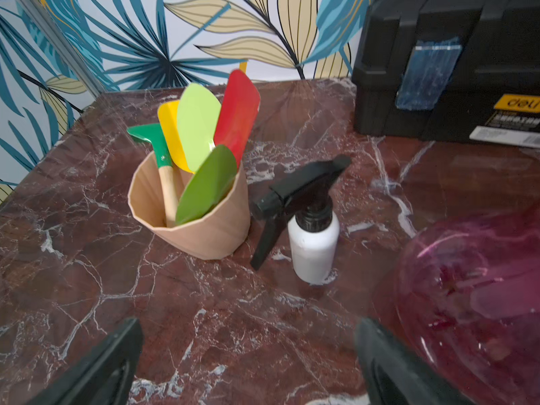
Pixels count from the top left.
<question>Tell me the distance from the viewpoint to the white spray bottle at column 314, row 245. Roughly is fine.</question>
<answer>21 centimetres</answer>
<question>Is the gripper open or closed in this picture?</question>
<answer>It's open</answer>
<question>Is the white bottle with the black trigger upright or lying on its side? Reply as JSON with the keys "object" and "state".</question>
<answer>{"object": "white bottle", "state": "upright"}</answer>
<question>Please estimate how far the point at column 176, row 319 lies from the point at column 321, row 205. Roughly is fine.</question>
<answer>24 centimetres</answer>
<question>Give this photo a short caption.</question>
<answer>Garden tools and a sprayer on a marbled tabletop</answer>
